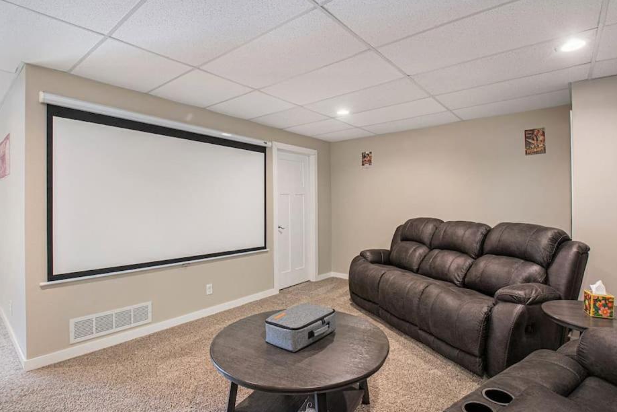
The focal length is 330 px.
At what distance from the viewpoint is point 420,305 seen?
113 inches

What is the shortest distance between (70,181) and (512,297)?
140 inches

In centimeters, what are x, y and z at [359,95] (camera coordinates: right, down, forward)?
(51, -110, 322)

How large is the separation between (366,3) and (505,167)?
3.11 meters

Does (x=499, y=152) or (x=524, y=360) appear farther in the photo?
(x=499, y=152)

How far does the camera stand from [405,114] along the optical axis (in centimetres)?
390

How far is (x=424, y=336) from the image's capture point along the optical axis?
9.35ft

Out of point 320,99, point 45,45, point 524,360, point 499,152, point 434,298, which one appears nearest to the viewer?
point 524,360

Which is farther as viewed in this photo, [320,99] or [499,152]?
[499,152]

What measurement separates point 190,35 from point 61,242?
6.50 ft

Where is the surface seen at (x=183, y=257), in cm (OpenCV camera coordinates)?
(-134, 54, 351)

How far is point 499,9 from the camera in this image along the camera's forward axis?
5.80ft

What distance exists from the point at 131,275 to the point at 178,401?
143 centimetres

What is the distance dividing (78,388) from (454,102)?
4.10 m

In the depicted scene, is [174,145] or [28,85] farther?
[174,145]

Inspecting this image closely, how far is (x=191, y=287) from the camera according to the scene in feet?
11.7

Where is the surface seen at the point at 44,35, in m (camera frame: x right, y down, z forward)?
(-1.67, -1.08, 2.05)

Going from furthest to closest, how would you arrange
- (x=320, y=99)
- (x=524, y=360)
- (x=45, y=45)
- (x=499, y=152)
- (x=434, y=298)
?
1. (x=499, y=152)
2. (x=320, y=99)
3. (x=434, y=298)
4. (x=45, y=45)
5. (x=524, y=360)

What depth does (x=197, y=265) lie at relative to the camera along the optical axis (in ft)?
11.9

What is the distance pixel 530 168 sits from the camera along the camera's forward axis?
3.77 meters

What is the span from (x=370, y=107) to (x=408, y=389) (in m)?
2.71

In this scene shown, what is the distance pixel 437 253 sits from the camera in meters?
3.65

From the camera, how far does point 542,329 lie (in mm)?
2306
